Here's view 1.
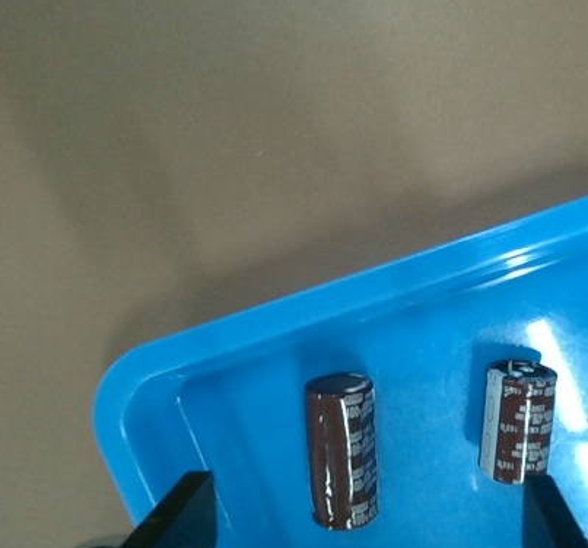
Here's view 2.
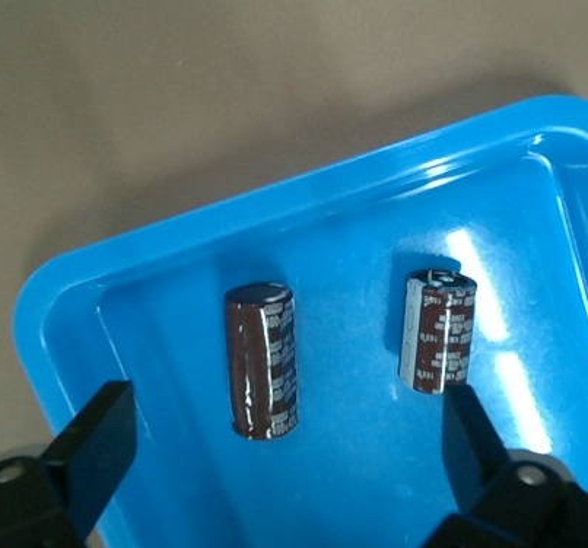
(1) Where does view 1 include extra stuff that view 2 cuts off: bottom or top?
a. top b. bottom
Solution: a. top
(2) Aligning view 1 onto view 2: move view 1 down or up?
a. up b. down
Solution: a. up
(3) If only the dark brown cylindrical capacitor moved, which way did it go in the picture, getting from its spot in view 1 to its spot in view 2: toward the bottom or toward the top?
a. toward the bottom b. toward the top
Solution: b. toward the top
